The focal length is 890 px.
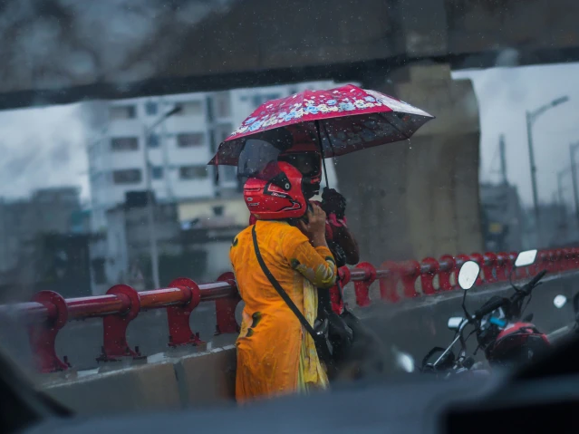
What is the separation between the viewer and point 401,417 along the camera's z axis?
5.82ft

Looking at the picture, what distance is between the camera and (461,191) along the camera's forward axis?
17496mm

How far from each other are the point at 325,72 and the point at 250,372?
10.7 m

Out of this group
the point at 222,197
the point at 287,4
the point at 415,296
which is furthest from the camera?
the point at 222,197

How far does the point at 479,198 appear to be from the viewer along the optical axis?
17.6 metres

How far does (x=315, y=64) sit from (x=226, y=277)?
958 centimetres

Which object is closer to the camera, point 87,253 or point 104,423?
point 104,423

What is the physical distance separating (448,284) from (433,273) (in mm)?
216

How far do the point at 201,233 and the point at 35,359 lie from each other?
1339 inches

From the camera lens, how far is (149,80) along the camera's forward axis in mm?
15043

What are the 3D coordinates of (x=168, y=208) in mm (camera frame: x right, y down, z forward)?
(-5783, -392, 42884)

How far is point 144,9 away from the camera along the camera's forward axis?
52.9 feet

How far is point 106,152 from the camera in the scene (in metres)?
39.4

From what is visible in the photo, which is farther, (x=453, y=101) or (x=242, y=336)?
(x=453, y=101)

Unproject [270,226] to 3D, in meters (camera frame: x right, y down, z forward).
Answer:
(-0.09, 0.04, 4.11)

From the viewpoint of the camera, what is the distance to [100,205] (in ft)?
134

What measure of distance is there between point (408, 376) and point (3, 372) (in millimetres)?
1058

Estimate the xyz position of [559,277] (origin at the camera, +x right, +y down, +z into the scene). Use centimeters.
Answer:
(299, 67, 977)

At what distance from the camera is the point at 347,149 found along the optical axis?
5773 millimetres

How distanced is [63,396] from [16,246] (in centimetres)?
3413

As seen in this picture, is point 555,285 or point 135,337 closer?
point 135,337

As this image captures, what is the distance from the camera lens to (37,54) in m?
15.9

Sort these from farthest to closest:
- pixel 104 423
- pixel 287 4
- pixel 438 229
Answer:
pixel 438 229
pixel 287 4
pixel 104 423
